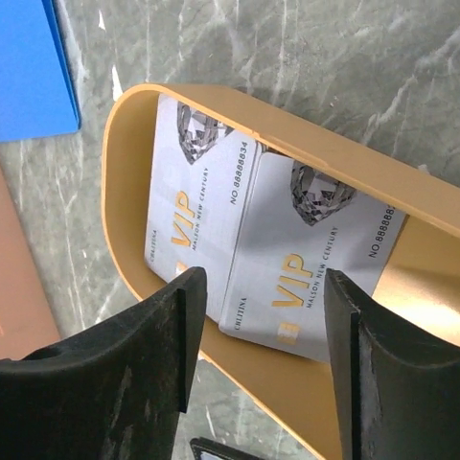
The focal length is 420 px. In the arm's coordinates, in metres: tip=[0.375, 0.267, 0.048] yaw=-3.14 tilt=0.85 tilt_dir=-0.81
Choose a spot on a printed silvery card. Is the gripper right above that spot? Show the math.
Printed silvery card: at (319, 227)
Where the gripper would land: (289, 267)
Offset right in the picture ≈ 0.010 m
Offset up in the picture ≈ 0.017 m
Picture right, in the arm's axes = (cos(yaw), sin(yaw)) = (cos(-3.14), sin(-3.14)) = (-1.000, -0.002)
Picture up, in the arm's axes = (-sin(yaw), cos(yaw)) = (0.002, -1.000)
Move = offset right * picture right + offset up * picture up = 0.010 * (-1.000, -0.002) + 0.017 * (0.002, -1.000) = (-0.010, -0.017) m
Target = tip + move = (0.375, 0.267) + (-0.010, -0.017) = (0.365, 0.250) m
Length of the move = sqrt((-0.010)^2 + (-0.017)^2) = 0.01972 m
Lined up (within 0.02 m)? 0.01972 < 0.02, so yes
